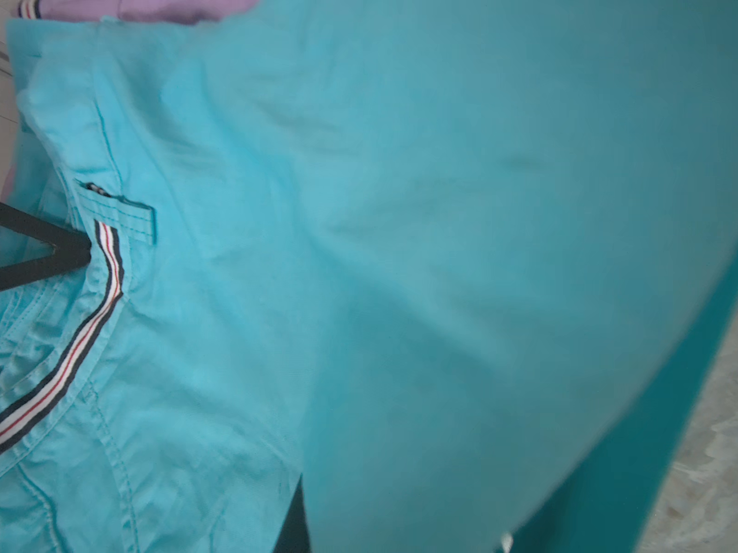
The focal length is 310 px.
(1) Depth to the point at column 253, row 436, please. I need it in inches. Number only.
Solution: 4.7
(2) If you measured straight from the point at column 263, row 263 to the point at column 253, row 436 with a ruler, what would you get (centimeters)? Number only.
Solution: 6.5
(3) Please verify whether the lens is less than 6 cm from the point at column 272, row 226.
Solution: No
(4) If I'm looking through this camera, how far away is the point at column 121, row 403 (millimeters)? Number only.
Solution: 139
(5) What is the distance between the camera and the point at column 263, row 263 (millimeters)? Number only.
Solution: 113
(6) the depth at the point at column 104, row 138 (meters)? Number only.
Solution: 0.125
